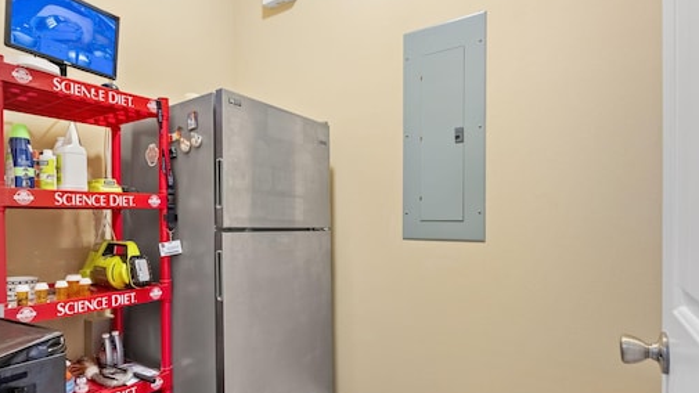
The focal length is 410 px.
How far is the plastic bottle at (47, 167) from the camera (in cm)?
150.0
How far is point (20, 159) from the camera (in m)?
1.450
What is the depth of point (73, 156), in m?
1.588
